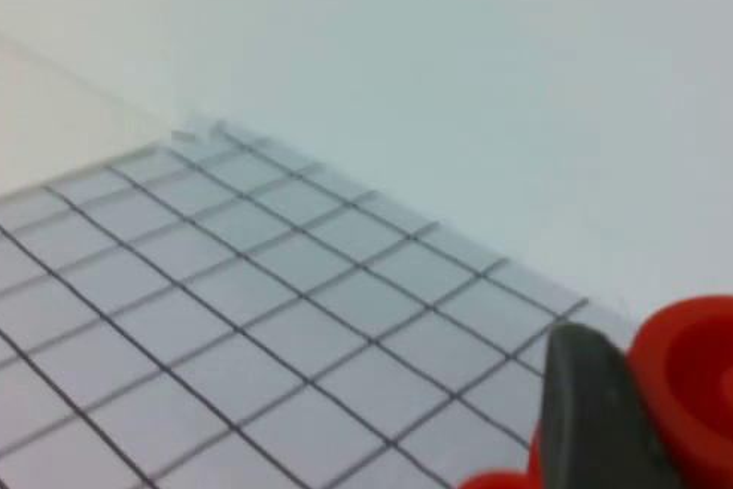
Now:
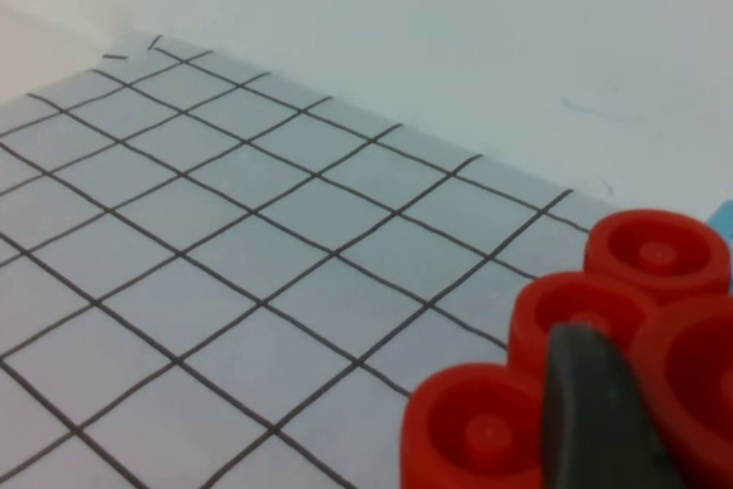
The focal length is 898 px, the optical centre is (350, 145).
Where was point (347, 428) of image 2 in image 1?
out of view
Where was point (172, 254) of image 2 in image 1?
[231, 329]
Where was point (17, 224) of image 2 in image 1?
[96, 290]
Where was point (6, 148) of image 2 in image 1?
[88, 217]
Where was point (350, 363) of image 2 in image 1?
[385, 443]
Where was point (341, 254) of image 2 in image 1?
[380, 342]
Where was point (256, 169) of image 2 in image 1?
[307, 255]
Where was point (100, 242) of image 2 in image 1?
[169, 312]
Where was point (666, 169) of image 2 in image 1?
[672, 293]
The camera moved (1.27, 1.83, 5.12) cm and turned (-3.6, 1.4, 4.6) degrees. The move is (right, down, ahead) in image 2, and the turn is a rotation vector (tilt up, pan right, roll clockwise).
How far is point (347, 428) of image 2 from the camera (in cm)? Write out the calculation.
In image 1: out of view, so can't triangulate
Estimated depth ≈ 27.3 cm
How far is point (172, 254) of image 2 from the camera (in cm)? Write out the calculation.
In image 1: (231, 329)
Lens distortion: small
Corrected for the turn = (231, 329) rotated by (3.6, -1.4, -4.6) degrees = (223, 281)
Parallax in x = 223 - 172 = 51 px
Pixels from centre = 223 - 350 = -127 px
Depth = (focal length × move right - pixels from centre × move ahead) / parallax = (898 × 1.27 - (-127) × 5.12) / 51 = (1140.46 - (-650.24)) / 51 = 1790.7 / 51 = 35.1 cm
